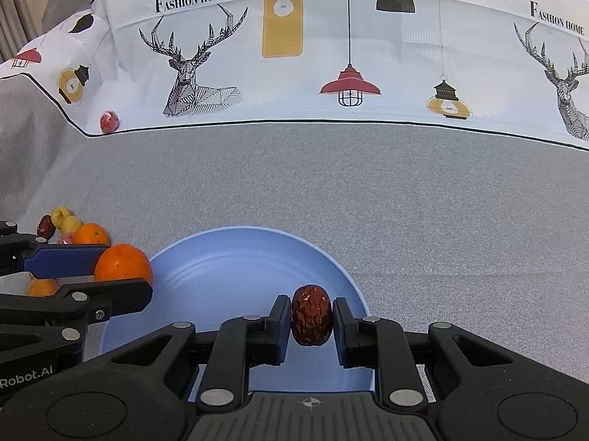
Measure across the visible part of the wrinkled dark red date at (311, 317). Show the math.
Real size: about 2.7 cm
Edges: (311, 284), (311, 346)
Apparent size = 346 - 284 = 62 px
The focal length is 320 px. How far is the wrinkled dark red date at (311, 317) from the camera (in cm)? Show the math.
Distance = focal length * real size / apparent size = 320 * 2.7 / 62 = 13.9 cm
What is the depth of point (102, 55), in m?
0.423
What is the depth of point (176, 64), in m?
0.443
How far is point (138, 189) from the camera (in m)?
0.329
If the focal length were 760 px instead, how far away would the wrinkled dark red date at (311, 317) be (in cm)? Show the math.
Distance = focal length * real size / apparent size = 760 * 2.7 / 62 = 33.1 cm
